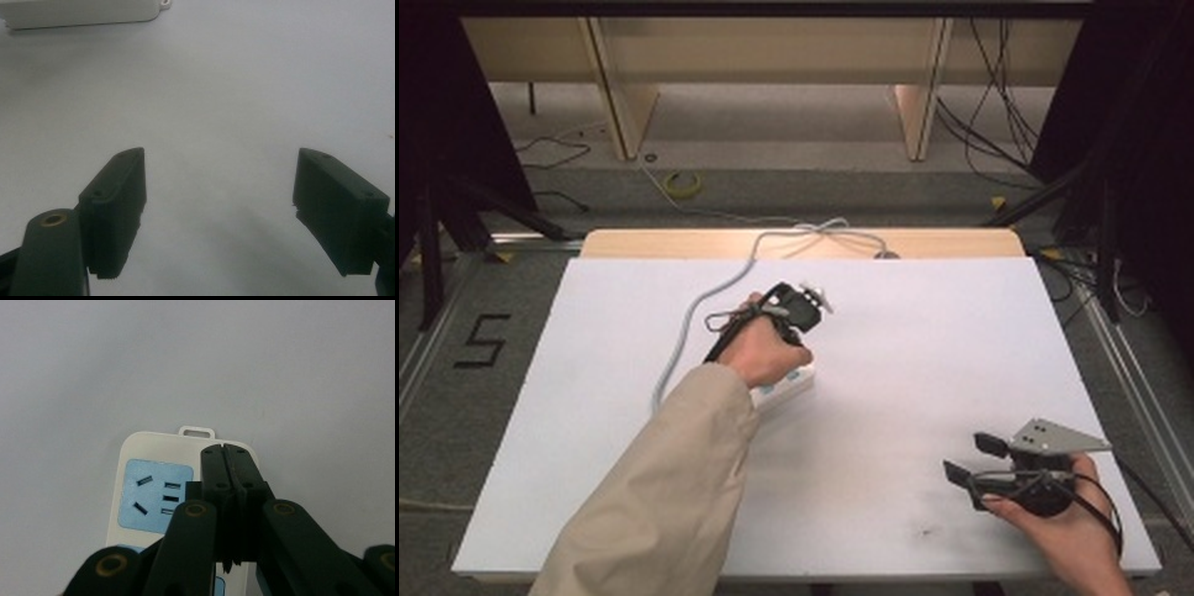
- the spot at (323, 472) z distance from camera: 15.5 cm
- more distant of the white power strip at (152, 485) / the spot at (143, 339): The spot at (143, 339)
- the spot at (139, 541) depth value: 13.1 cm
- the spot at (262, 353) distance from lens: 16.8 cm
